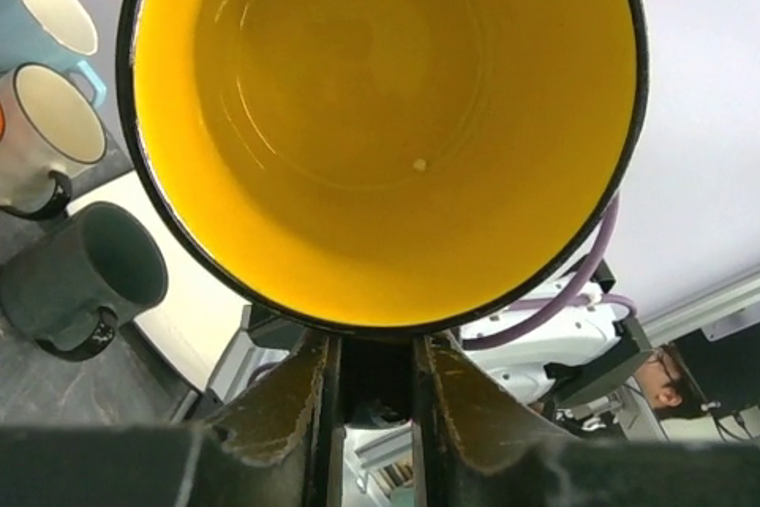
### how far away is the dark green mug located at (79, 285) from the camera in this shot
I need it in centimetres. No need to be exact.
42 cm

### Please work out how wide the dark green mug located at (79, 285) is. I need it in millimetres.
116 mm

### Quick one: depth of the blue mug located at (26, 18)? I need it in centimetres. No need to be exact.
46 cm

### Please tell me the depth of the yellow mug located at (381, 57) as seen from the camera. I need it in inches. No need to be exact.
6 in

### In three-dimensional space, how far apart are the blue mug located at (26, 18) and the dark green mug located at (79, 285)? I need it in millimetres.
208 mm

